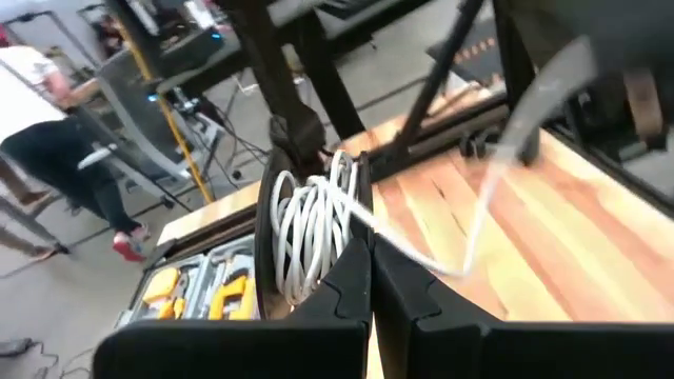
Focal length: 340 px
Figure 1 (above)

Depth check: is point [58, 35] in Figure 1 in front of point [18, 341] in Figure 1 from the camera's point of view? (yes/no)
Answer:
no
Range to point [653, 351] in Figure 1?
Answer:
about 0.03 m
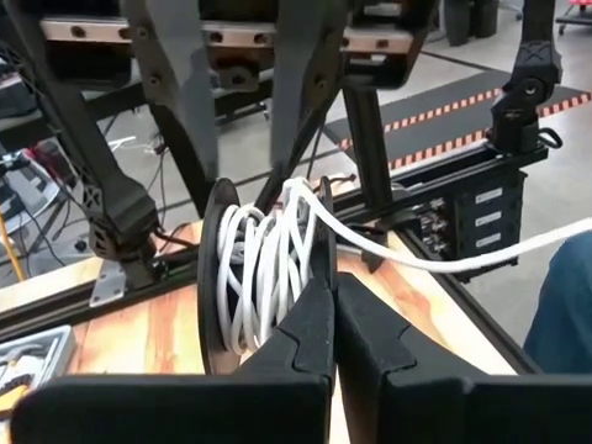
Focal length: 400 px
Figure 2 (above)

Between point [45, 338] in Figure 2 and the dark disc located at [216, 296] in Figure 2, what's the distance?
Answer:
about 0.54 m
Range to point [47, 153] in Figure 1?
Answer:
about 1.99 m
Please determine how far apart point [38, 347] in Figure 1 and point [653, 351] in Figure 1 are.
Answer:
about 2.80 m
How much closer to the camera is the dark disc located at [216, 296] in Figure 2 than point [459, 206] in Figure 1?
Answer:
0.36 m
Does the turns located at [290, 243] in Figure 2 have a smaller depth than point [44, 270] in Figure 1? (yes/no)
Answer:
yes
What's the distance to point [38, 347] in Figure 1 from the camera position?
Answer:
about 1.99 m
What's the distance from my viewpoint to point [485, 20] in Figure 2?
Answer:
about 3.77 m
